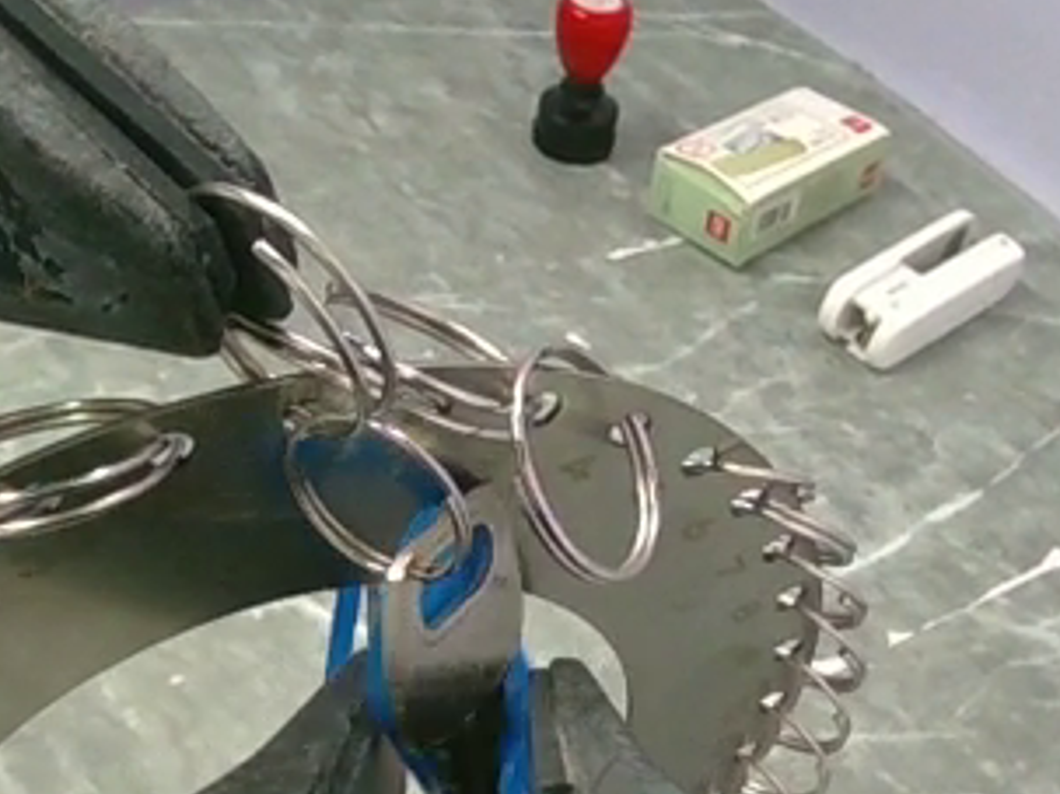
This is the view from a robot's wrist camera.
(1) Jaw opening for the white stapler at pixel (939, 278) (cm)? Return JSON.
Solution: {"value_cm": 4.3}
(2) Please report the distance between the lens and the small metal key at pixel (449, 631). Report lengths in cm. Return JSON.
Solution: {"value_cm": 14.3}
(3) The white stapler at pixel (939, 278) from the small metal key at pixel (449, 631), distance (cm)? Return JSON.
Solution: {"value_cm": 49.7}
